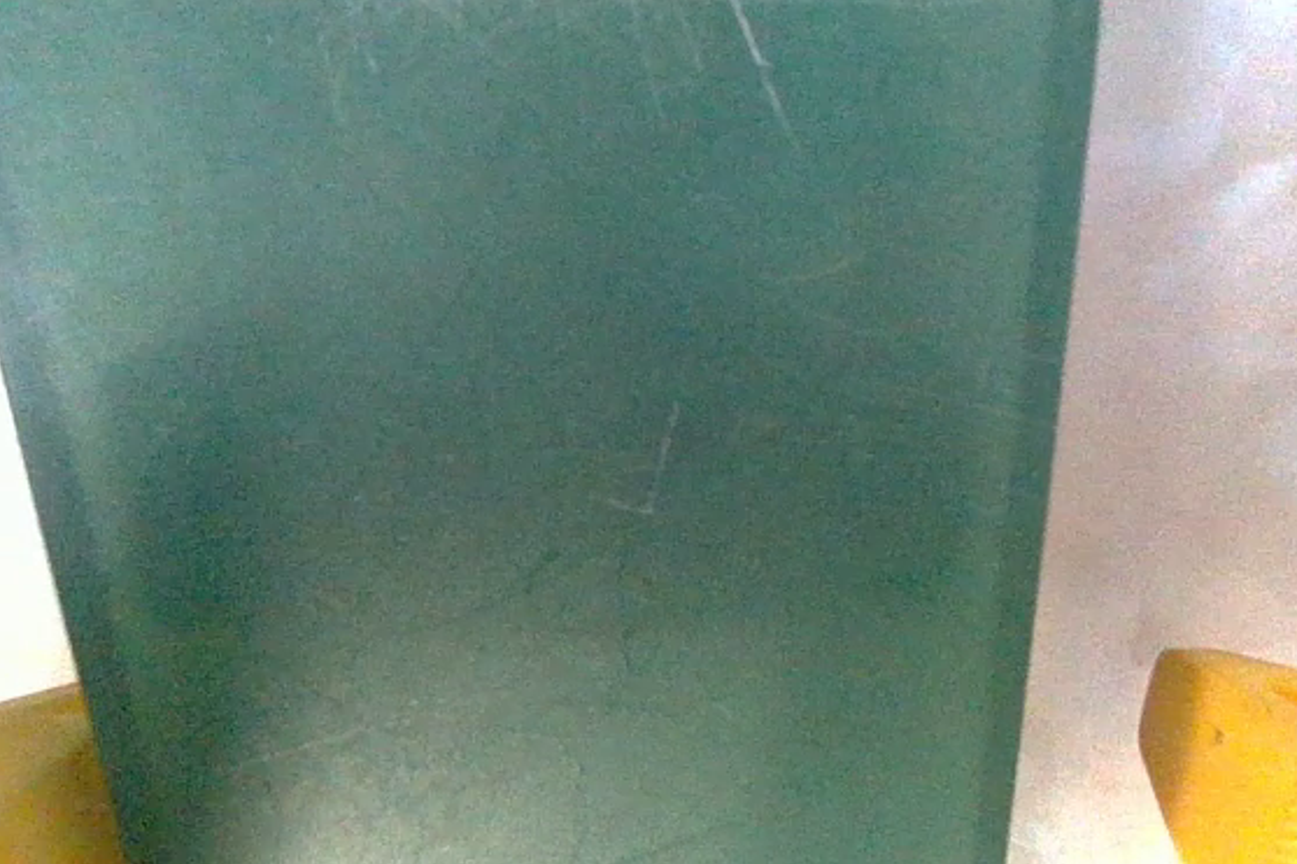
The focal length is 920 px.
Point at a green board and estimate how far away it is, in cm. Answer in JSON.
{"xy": [527, 296], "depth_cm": 6.3}
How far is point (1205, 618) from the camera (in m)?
0.098
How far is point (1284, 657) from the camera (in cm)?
10.0
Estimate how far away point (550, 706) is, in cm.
7.3
